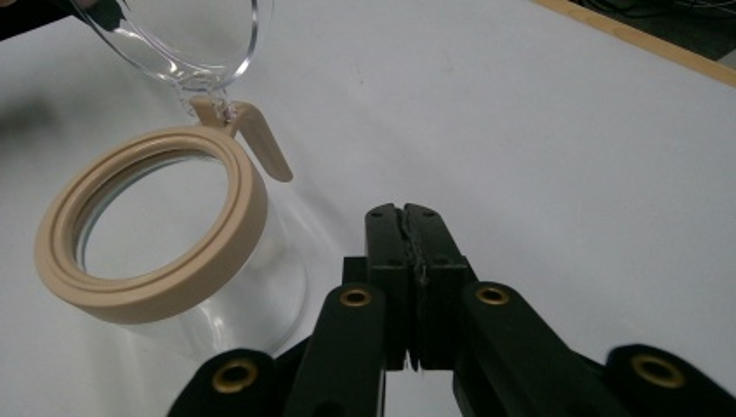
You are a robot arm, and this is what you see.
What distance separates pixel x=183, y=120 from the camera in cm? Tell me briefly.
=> Around 29.9 centimeters.
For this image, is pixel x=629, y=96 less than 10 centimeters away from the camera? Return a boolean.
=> false
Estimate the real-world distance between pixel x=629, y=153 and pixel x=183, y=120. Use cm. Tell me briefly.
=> Just about 32.2 centimeters.
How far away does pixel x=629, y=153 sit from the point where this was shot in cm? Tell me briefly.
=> Close to 24.0 centimeters.
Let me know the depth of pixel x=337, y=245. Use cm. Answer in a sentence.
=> It's 22.3 centimeters away.
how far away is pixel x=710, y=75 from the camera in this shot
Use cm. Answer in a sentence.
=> It's about 27.2 centimeters away.
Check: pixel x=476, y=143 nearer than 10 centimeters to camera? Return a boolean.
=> false
